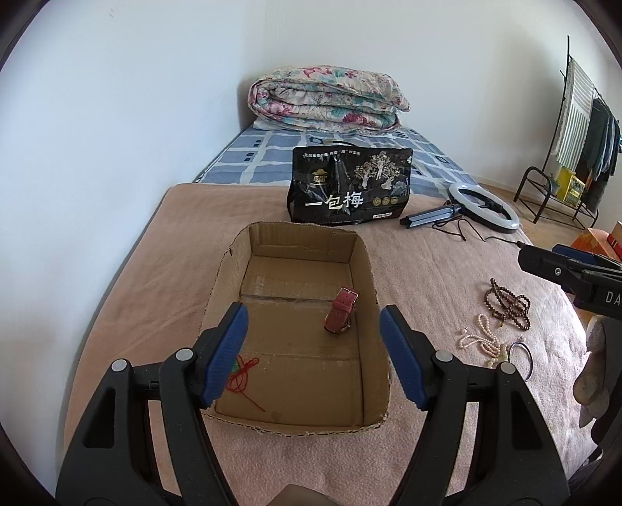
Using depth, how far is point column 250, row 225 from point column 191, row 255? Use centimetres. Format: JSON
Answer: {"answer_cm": 12.2}
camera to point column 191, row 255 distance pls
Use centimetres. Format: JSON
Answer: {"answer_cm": 36.0}
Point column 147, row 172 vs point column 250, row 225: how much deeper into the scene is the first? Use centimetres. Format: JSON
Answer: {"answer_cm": 6.0}
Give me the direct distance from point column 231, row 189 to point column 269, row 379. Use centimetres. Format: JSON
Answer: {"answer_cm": 41.6}
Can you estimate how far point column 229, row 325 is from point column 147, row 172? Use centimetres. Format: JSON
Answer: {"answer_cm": 46.6}
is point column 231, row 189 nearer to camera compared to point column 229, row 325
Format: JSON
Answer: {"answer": false}
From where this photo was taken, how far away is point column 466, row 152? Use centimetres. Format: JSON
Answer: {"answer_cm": 150.8}
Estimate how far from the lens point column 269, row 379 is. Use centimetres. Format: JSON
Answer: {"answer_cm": 22.4}
